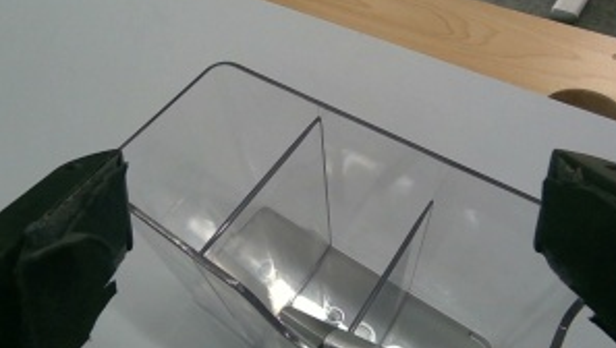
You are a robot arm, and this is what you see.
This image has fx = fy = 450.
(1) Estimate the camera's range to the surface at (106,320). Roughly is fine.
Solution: 8in
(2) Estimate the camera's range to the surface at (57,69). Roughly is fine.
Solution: 13in
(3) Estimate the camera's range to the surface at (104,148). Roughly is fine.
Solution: 11in
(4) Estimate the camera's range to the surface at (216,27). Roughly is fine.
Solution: 13in
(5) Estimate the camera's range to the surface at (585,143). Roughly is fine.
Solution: 10in
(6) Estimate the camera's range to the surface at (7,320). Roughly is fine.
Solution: 2in
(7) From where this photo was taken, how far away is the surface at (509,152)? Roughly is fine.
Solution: 10in
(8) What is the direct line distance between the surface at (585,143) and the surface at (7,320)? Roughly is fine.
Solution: 11in
